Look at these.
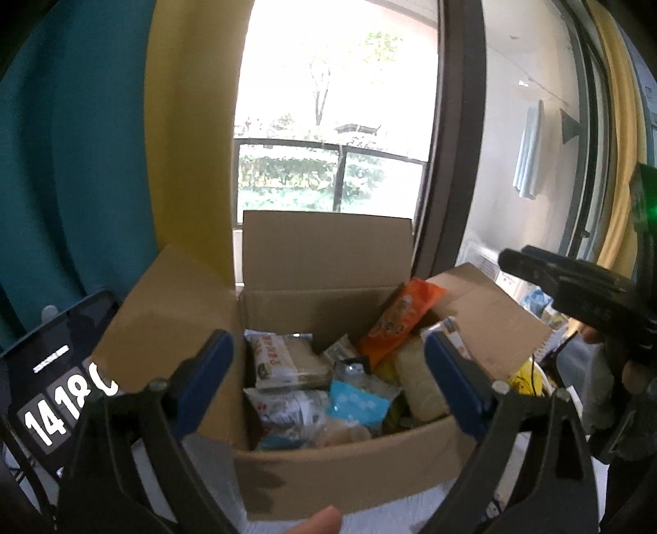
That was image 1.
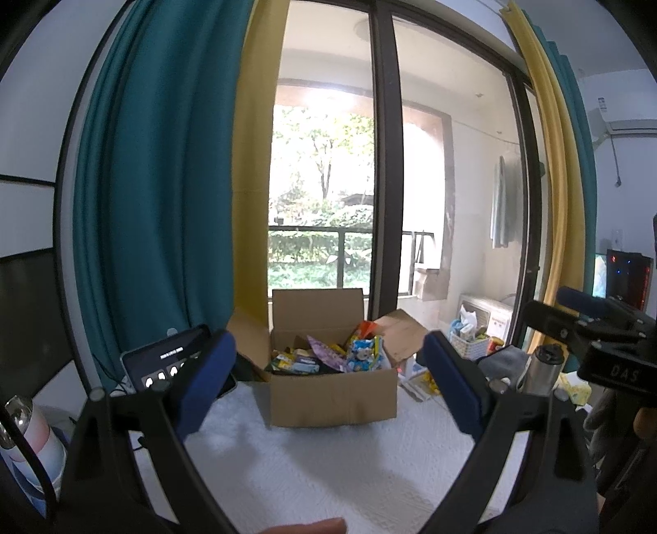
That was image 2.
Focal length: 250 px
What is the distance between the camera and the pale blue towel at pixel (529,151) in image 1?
106.0 centimeters from the camera.
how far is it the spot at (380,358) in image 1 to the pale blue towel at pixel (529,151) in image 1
Looks like 163.2 centimeters.
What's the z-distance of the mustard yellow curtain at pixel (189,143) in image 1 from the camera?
It's roughly 19.5 centimeters from the lens.
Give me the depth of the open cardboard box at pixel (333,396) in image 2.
Estimated at 44.8 centimeters.
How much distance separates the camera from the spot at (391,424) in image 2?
Maybe 46.3 centimeters.
